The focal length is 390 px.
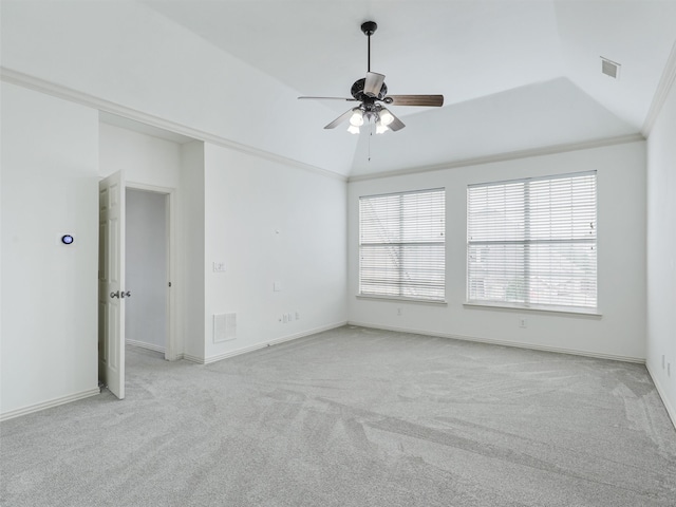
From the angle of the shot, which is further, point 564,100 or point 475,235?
point 475,235

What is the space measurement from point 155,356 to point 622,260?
5900 mm

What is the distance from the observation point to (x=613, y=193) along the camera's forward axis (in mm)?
4773

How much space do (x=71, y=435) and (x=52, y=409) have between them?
26.3 inches

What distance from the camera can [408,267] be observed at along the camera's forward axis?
21.4 feet

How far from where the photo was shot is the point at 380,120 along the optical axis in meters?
3.42

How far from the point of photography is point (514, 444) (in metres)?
2.69

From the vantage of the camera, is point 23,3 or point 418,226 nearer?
point 23,3

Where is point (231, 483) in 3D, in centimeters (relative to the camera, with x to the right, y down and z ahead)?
(-60, 131, 222)

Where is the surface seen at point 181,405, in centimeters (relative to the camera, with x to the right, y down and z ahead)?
(-135, 131, 336)

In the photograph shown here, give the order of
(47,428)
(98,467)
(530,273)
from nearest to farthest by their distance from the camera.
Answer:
(98,467) < (47,428) < (530,273)

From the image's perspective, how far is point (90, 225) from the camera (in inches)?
142

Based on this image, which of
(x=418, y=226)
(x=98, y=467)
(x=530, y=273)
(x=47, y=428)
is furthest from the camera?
(x=418, y=226)

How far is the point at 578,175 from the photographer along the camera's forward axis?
5.07 m

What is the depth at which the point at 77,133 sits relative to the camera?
350cm

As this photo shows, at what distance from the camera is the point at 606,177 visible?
4824 millimetres

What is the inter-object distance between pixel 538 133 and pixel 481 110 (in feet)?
2.64

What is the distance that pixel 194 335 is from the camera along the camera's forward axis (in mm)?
4750

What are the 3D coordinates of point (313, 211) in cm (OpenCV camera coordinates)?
(-40, -68, 634)

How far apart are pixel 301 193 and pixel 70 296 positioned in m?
3.46

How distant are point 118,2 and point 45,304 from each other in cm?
251

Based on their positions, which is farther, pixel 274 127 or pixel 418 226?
pixel 418 226

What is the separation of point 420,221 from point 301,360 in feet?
9.97
